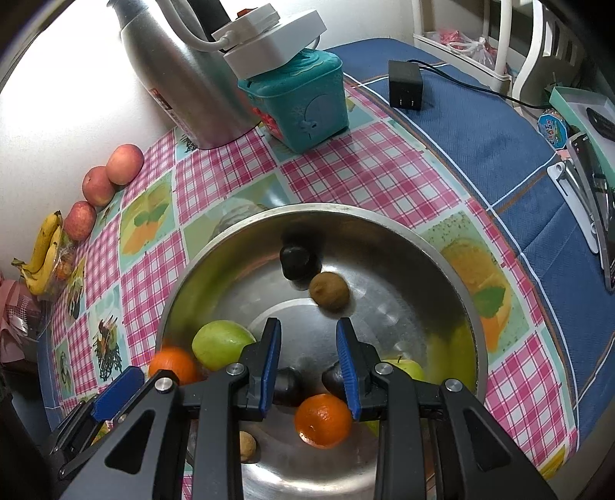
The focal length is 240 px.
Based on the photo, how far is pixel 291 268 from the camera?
0.162m

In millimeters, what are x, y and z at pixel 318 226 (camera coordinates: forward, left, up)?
(160, -8, 26)

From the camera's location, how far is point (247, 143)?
24.4cm

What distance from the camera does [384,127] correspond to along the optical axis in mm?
204

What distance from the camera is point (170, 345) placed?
0.523 ft

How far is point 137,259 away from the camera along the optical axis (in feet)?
0.772

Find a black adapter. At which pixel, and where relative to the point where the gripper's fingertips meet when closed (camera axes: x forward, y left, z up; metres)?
[405,90], offset (0.051, -0.102, 0.219)

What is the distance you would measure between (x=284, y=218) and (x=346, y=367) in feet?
0.360

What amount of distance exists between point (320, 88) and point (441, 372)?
228 mm

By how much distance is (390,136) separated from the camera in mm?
198

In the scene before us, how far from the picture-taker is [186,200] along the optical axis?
23.8cm

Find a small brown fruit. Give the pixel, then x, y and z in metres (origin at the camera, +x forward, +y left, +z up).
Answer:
(329, 290), at (0.153, -0.015, -0.017)

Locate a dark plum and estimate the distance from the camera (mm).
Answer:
(295,262), 161 mm

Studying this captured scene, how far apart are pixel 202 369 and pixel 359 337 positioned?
0.372 ft

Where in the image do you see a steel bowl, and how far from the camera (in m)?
(410, 295), 0.145 m

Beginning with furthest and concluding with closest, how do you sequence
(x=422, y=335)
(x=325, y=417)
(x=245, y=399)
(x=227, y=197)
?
(x=227, y=197) → (x=422, y=335) → (x=325, y=417) → (x=245, y=399)

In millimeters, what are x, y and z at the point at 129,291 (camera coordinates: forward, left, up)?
(225, 213, -32)

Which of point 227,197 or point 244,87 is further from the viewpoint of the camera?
point 227,197

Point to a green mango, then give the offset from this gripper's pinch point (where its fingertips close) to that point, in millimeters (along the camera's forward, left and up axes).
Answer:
[222,344], offset (9, 55, -15)

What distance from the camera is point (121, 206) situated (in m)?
0.289

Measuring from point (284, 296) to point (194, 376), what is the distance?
0.089 meters
